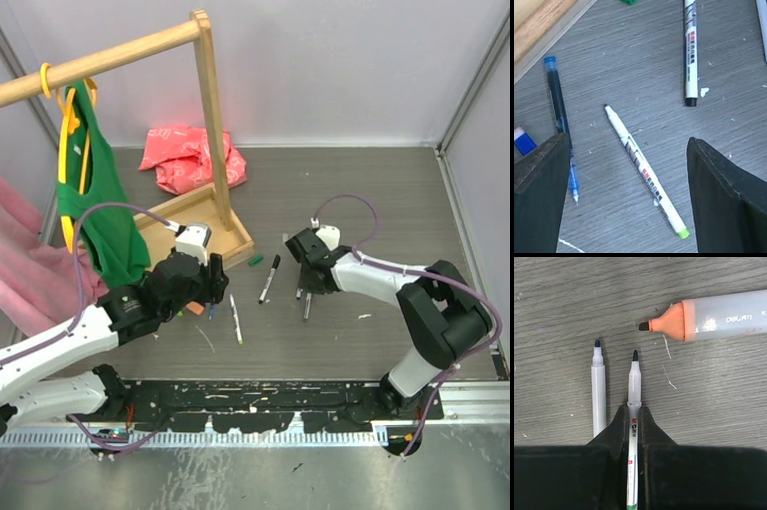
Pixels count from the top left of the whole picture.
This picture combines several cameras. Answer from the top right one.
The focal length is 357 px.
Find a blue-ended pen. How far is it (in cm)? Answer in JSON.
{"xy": [764, 25], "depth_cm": 34.1}
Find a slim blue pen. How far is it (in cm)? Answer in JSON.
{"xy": [559, 115], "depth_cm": 29.1}
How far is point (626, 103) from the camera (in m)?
0.311
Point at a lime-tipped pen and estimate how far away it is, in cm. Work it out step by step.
Location: (645, 172)
Endpoints: (606, 105), (684, 238)
Apparent size = √((684 − 606)² + (238 − 105)²) = 154 px
Physical size ≈ 13.0 cm
Depth = focal length × physical size ÷ apparent size = 357 × 13.0 ÷ 154 = 30.1 cm
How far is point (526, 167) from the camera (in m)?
0.105
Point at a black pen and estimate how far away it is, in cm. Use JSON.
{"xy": [689, 29], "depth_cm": 32.2}
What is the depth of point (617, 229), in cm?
29.6
